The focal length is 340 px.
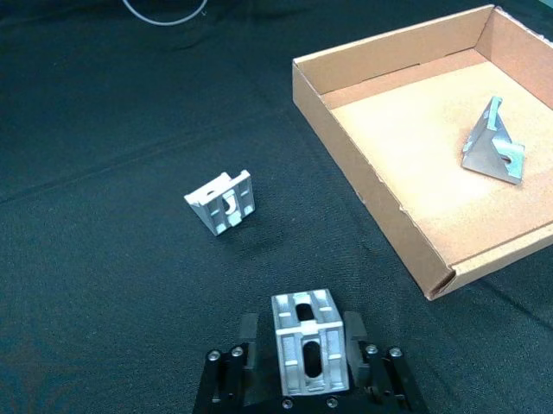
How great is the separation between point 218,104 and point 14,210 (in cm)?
17.7

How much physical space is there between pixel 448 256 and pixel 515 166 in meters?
0.09

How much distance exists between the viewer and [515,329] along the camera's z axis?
194mm

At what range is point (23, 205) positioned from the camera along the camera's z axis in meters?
0.25

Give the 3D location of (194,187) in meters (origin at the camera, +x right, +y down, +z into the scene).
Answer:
(-0.060, -0.015, 0.253)

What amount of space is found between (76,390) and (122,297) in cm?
5.3

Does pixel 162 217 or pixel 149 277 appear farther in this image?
pixel 162 217

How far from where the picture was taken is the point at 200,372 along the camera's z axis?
0.19 metres

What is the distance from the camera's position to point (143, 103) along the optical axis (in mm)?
303

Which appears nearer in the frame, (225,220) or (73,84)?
(225,220)

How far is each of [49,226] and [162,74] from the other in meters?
0.17

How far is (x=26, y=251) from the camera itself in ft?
0.75

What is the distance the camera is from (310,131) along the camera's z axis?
0.921 feet

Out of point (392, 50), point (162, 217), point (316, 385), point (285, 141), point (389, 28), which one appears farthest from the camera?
point (389, 28)

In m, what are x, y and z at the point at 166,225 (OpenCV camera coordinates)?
(-0.076, 0.012, 0.236)

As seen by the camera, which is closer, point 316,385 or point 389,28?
point 316,385

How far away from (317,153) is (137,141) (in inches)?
5.79

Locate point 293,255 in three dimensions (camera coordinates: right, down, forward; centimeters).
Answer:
(1.1, 3.1, 22.2)

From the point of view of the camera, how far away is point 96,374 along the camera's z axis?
0.614 ft

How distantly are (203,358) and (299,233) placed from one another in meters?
0.10

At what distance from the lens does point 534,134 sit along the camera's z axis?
271 mm

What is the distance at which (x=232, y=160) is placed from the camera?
26.6cm

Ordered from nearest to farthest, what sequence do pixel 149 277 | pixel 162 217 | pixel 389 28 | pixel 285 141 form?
pixel 149 277 → pixel 162 217 → pixel 285 141 → pixel 389 28
